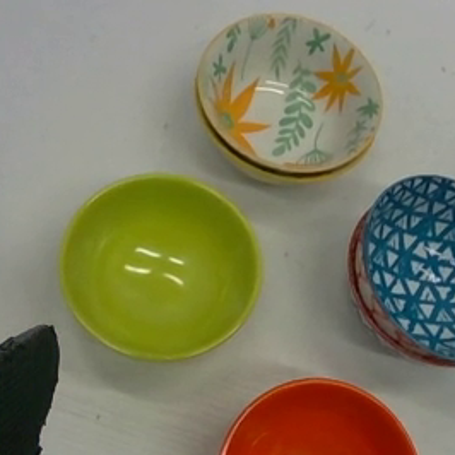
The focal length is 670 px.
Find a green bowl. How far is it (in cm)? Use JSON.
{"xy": [159, 264], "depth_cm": 40.2}
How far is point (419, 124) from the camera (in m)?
0.52
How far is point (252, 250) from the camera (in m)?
0.39
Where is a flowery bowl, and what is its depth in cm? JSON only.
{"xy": [289, 94], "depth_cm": 47.5}
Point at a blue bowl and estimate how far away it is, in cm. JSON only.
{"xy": [442, 267], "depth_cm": 44.7}
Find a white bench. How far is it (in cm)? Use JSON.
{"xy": [74, 53], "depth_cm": 47.1}
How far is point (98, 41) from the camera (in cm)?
48.0
